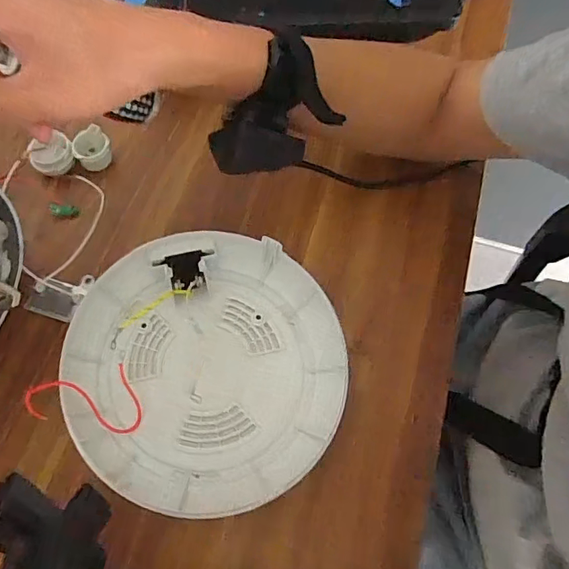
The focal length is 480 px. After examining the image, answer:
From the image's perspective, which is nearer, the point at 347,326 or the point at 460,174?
the point at 347,326

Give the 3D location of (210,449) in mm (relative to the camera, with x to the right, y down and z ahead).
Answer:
(-55, 118, 348)

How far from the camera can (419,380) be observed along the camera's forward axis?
0.39 meters

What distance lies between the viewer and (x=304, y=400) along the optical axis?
366mm

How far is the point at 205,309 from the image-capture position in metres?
0.39

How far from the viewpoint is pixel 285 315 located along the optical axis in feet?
1.27

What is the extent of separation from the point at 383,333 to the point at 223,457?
0.527ft

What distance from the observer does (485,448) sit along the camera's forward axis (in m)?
0.45

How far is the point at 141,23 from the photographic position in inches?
10.04

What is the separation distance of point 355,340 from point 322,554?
0.505ft

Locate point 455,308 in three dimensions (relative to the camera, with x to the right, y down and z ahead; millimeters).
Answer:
(137, 19, 417)

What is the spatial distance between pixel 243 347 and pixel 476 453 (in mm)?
234

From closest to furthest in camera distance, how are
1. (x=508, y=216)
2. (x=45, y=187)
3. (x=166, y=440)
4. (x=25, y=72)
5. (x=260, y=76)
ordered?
(x=25, y=72), (x=260, y=76), (x=166, y=440), (x=45, y=187), (x=508, y=216)

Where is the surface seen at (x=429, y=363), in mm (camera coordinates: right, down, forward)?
(111, 61, 399)

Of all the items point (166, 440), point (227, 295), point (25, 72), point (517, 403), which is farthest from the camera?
point (517, 403)

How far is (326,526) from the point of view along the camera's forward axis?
333mm

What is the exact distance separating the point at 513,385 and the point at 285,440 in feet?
0.87

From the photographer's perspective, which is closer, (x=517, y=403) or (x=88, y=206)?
(x=88, y=206)

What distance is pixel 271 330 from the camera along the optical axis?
1.262ft

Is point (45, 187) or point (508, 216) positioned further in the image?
point (508, 216)

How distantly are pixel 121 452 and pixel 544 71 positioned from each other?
37.6 cm

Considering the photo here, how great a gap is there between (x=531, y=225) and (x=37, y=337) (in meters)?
1.15

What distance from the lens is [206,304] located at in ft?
1.29
